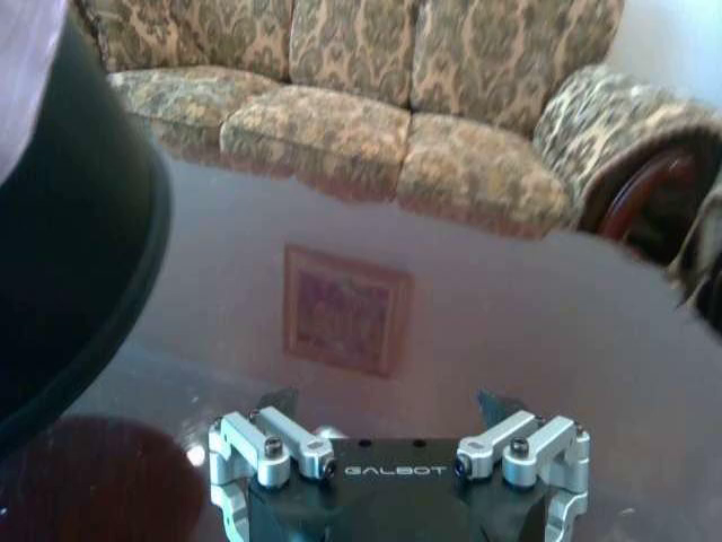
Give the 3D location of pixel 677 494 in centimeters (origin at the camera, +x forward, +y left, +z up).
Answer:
(34.5, -29.8, -15.4)

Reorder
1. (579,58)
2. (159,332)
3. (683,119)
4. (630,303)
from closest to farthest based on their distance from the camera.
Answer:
1. (159,332)
2. (630,303)
3. (683,119)
4. (579,58)

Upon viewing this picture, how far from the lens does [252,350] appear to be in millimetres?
402

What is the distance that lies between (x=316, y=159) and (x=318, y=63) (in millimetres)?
659

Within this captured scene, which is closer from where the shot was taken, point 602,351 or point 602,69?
point 602,351

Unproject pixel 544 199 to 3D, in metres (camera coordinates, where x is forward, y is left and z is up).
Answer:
(1.064, -0.526, 0.171)

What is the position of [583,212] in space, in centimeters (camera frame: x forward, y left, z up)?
(105.4, -63.7, 14.0)

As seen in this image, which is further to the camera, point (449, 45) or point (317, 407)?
point (449, 45)

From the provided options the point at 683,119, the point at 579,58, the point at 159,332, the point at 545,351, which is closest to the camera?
the point at 159,332

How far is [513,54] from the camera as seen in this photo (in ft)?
4.804

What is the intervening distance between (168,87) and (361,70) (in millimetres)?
759

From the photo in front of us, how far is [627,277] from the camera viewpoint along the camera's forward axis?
2.096 ft

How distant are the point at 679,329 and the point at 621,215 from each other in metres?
0.617

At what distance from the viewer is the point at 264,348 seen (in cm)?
40.9

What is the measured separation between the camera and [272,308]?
459 millimetres

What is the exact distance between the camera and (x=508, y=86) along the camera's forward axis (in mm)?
1492

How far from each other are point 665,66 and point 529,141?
2.706 ft

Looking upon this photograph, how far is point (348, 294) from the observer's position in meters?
0.500

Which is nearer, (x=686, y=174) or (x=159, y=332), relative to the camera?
(x=159, y=332)

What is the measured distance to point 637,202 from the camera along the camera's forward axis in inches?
41.00

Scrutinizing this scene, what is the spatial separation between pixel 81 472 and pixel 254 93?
132.2 cm

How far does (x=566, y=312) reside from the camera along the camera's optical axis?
53.7 centimetres

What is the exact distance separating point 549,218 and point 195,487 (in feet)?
3.368
